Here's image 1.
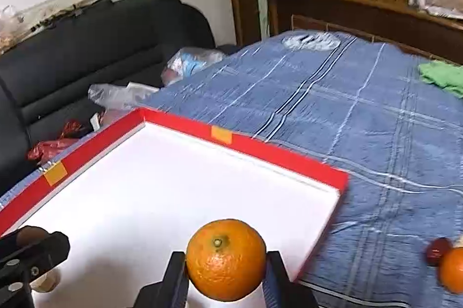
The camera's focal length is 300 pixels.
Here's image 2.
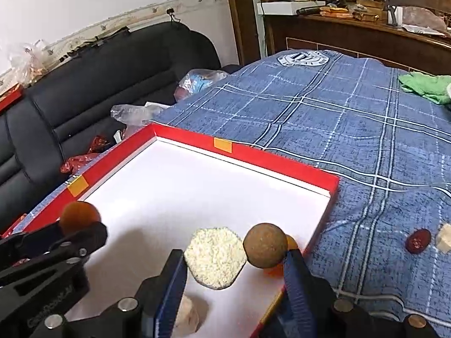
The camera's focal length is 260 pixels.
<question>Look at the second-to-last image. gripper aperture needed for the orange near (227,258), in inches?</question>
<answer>Best guess: 1.2 inches.</answer>
